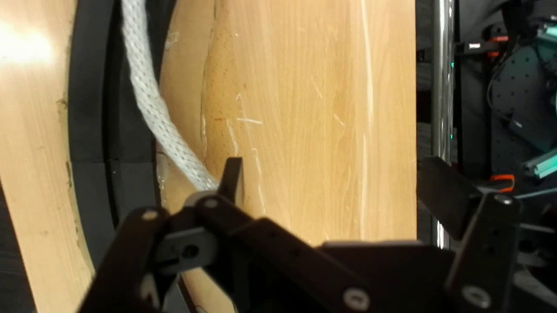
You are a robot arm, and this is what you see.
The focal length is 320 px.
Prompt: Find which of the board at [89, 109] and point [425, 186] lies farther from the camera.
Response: the board at [89, 109]

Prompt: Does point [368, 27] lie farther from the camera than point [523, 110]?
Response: no

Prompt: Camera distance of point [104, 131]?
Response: 10.5 inches

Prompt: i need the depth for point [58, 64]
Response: 12.6 inches

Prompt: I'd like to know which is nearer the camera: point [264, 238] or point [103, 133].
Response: point [264, 238]

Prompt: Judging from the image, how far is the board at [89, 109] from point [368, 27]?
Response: 11.3 inches

